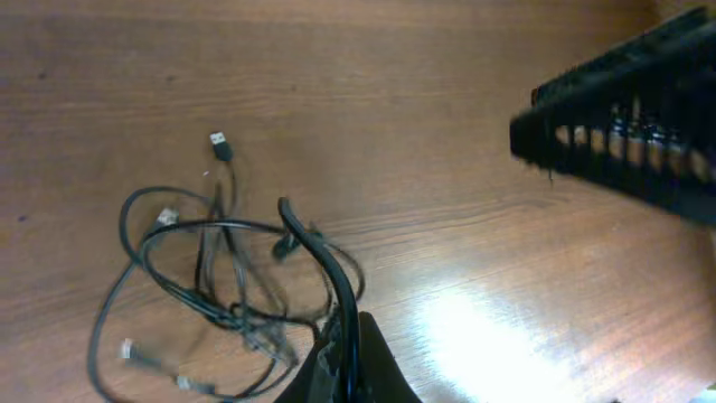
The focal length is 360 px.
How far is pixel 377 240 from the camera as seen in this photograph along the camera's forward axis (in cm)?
42.7

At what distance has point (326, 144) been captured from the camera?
0.42 metres

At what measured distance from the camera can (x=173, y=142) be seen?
1.165 ft

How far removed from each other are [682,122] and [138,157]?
15.87 inches

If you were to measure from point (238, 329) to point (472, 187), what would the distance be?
0.34m

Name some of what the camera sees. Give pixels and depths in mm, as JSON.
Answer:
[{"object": "black block", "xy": [627, 123], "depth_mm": 187}, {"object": "loose USB plug", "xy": [219, 144], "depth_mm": 369}]

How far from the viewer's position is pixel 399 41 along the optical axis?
0.47m

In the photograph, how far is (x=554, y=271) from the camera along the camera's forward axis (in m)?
0.53

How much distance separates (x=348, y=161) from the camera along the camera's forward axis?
42.4cm

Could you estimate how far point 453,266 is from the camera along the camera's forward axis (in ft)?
1.52

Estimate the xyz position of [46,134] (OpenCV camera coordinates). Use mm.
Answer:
(-276, -59, 317)

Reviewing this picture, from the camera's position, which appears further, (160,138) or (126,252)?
(160,138)

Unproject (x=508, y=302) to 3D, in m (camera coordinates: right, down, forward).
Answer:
(0.203, 0.136, 0.491)

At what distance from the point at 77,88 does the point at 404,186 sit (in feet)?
1.14

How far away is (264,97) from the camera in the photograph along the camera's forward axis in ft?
1.29

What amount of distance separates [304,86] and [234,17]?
104 mm

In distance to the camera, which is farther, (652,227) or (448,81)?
(652,227)
